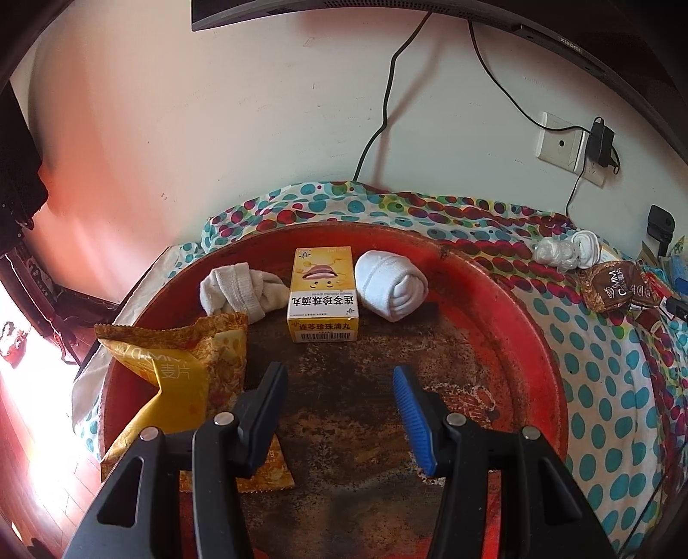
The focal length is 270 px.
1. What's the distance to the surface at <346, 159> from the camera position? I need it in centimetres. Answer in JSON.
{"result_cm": 38.3}
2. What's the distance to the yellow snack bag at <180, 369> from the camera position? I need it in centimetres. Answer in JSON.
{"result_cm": 11.3}
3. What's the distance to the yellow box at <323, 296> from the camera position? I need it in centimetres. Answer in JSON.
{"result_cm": 19.7}
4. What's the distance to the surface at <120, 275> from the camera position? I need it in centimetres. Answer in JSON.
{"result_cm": 73.3}
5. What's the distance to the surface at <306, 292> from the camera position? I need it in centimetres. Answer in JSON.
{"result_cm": 19.9}
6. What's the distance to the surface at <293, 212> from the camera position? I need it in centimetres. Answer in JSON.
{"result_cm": 34.2}
